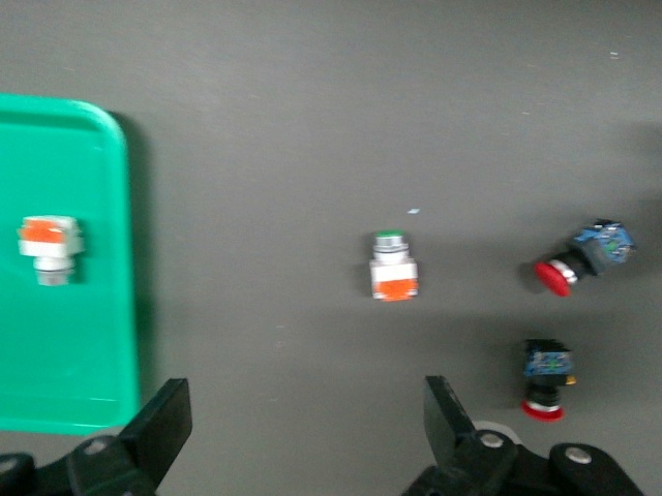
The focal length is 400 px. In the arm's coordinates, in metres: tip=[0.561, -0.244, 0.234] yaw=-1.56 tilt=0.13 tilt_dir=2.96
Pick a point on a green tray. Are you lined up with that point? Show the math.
Green tray: at (67, 336)
Where the gripper would land: (329, 264)
Error right in the image: about -0.274 m
Error up in the image: about -0.074 m
Image right, in the arm's axes = (cos(yaw), sin(yaw)) = (cos(-1.56), sin(-1.56)) = (0.011, -1.000)
Image up, in the arm's axes = (-sin(yaw), cos(yaw)) = (1.000, 0.011)
Move = error right * image right + error up * image up = -0.274 * (0.011, -1.000) + (-0.074) * (1.000, 0.011) = (-0.077, 0.273) m
New position = tip + move = (0.561, -0.244) + (-0.077, 0.273) = (0.484, 0.029) m
Distance to move = sqrt((-0.077)^2 + 0.273^2) = 0.284 m
Lined up (within 0.02 m)? 0.284 >= 0.02, so no
